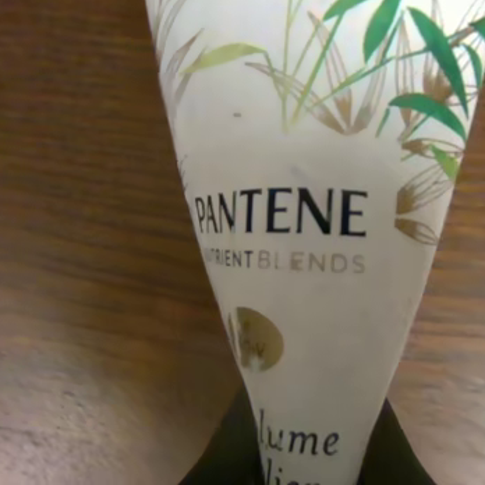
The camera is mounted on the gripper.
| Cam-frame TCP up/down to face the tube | up |
